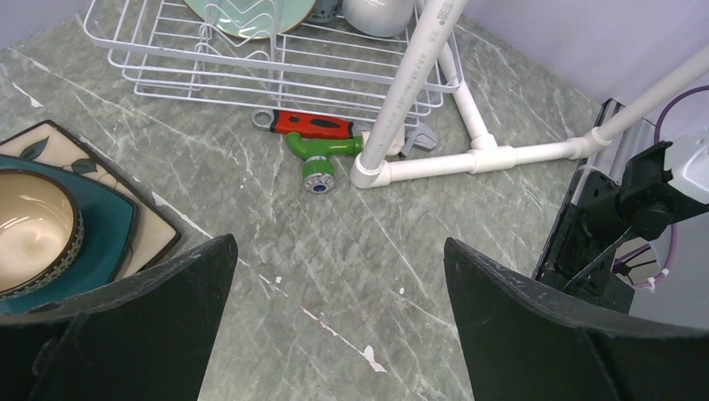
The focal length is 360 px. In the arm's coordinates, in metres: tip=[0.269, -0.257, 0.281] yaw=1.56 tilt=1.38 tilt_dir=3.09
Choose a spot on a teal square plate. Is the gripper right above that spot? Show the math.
Teal square plate: pixel (109, 210)
Spot straight below the gripper: (297, 335)
Gap right in the picture ≈ -0.199 m
Gap up in the picture ≈ 0.105 m
Picture right, in the arm's axes = (cos(yaw), sin(yaw)) = (cos(1.56), sin(1.56)) = (0.011, 1.000)
Picture up, in the arm's axes = (-sin(yaw), cos(yaw)) = (-1.000, 0.011)
Move = gap right * picture right + gap up * picture up = -0.199 * (0.011, 1.000) + 0.105 * (-1.000, 0.011) = (-0.107, -0.198) m
New position = tip + move = (0.269, -0.257) + (-0.107, -0.198) = (0.162, -0.455) m
Length of the move = sqrt((-0.107)^2 + (-0.198)^2) = 0.225 m
Lined up (within 0.02 m)? 0.225 >= 0.02, so no
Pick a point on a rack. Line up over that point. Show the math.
Rack: pixel (222, 74)
Spot straight below the gripper: (297, 335)
Gap right in the picture ≈ -0.124 m
Gap up in the picture ≈ 0.303 m
Picture right, in the arm's axes = (cos(yaw), sin(yaw)) = (cos(1.56), sin(1.56)) = (0.011, 1.000)
Picture up, in the arm's axes = (-sin(yaw), cos(yaw)) = (-1.000, 0.011)
Move = gap right * picture right + gap up * picture up = -0.124 * (0.011, 1.000) + 0.303 * (-1.000, 0.011) = (-0.304, -0.121) m
New position = tip + move = (0.269, -0.257) + (-0.304, -0.121) = (-0.035, -0.378) m
Length of the move = sqrt((-0.304)^2 + (-0.121)^2) = 0.327 m
Lined up to begin with (within 0.02 m)? 0.327 >= 0.02, so no
